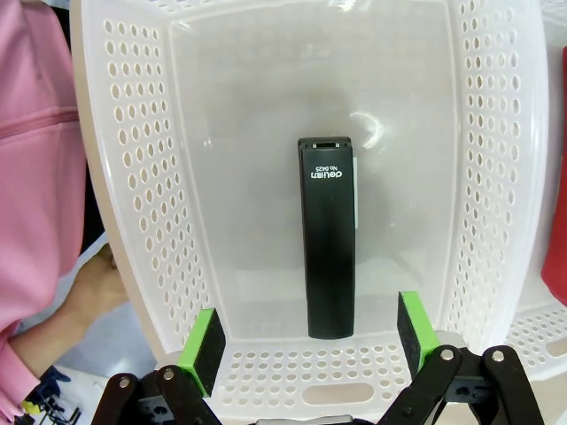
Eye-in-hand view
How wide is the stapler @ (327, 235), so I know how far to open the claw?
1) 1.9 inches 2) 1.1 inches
2
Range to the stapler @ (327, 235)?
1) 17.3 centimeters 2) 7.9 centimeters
1
